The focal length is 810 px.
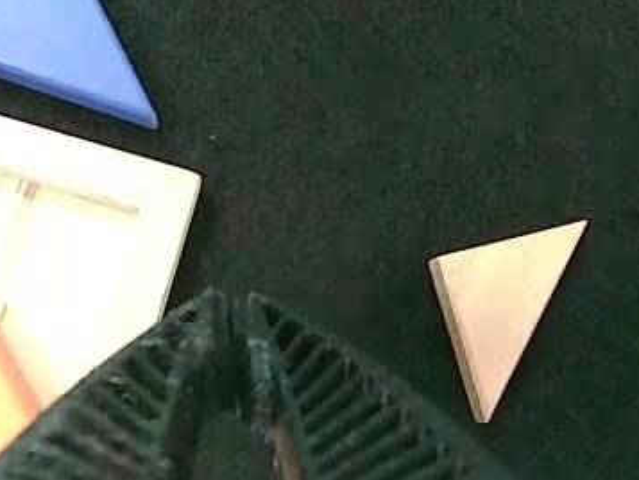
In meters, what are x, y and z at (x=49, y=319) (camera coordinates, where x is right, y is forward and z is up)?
(-0.054, 0.161, -0.016)

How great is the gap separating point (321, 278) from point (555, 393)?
0.178ft

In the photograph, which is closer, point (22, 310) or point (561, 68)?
point (22, 310)

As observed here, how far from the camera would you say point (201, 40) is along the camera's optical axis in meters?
0.177

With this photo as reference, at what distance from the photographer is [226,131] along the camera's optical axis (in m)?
0.174

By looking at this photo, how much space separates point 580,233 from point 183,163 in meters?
0.088

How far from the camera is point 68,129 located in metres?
0.170

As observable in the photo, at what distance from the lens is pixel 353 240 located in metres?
0.173

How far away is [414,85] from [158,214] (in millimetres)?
64

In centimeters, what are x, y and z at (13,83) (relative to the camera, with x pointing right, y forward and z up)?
(-6.4, 16.9, 3.3)

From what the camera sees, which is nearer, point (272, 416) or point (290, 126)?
point (272, 416)

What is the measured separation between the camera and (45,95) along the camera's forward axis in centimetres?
17.0

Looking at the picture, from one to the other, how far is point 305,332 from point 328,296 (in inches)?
1.92

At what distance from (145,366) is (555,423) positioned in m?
0.097

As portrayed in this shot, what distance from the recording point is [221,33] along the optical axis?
178mm

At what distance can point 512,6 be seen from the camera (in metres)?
0.189

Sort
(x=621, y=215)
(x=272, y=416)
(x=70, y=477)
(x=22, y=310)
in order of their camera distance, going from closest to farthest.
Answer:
(x=70, y=477) → (x=272, y=416) → (x=22, y=310) → (x=621, y=215)

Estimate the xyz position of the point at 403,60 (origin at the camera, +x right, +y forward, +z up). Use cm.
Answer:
(1.9, 18.2, 4.1)

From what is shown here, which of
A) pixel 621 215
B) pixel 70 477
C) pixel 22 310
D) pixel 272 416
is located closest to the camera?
pixel 70 477

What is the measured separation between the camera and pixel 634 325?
0.584 ft

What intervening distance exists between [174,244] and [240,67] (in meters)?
0.043

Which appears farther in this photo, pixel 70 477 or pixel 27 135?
pixel 27 135

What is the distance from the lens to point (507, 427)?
0.170m
